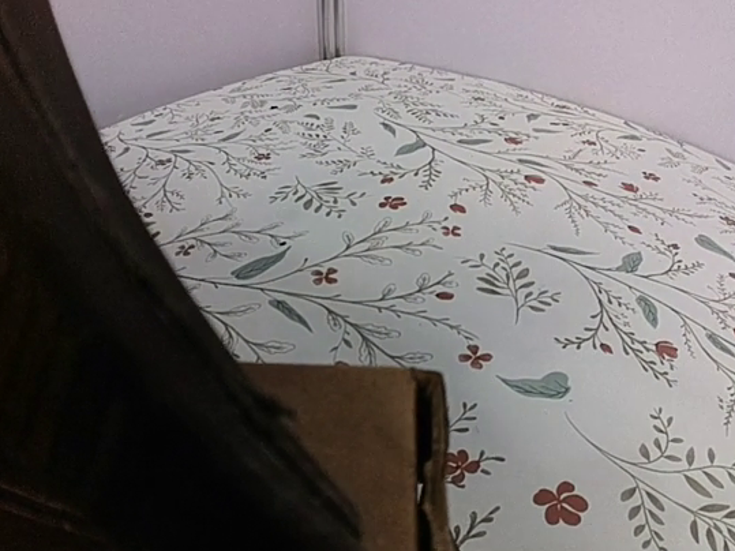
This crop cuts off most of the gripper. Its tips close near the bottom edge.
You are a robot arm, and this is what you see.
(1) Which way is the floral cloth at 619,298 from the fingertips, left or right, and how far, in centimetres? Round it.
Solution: Right 10 cm
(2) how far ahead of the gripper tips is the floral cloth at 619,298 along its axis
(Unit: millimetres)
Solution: 129 mm
